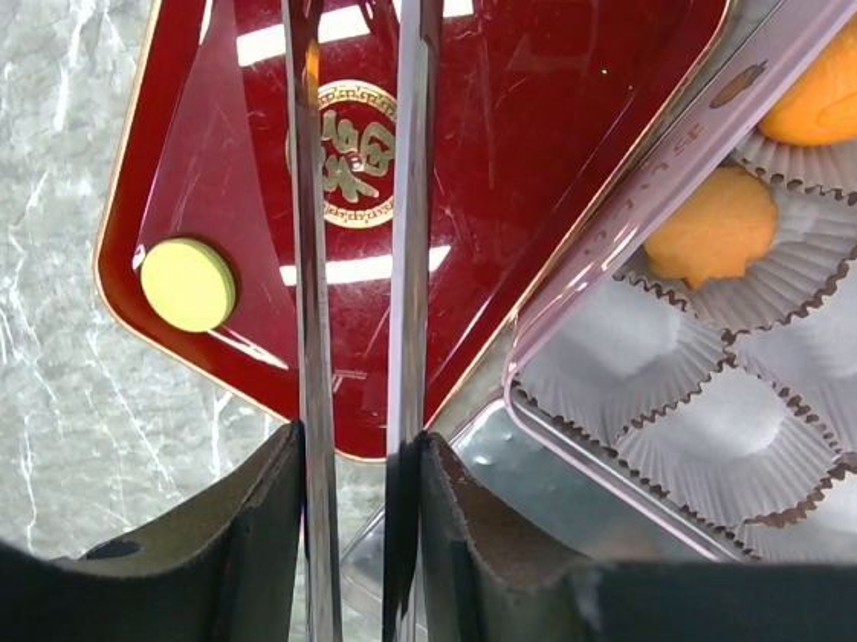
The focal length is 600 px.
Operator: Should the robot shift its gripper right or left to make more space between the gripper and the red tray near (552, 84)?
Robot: Left.
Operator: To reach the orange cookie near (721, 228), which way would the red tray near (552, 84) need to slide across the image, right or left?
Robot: Right.
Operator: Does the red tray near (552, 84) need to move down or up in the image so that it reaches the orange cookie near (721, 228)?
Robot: Down.
